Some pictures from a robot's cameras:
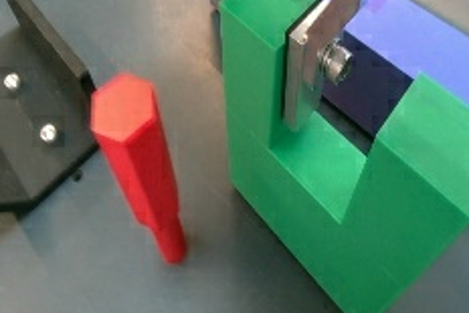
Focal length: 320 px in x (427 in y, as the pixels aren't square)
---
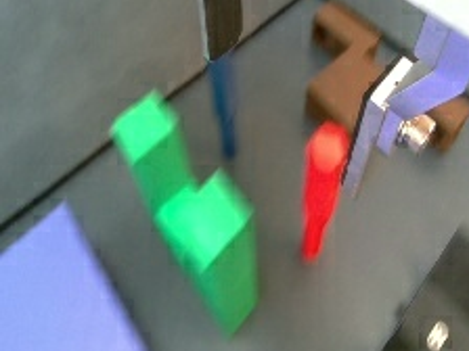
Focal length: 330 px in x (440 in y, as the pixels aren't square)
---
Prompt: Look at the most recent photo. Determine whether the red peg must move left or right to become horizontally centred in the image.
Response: left

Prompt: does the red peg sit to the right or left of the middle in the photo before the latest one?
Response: left

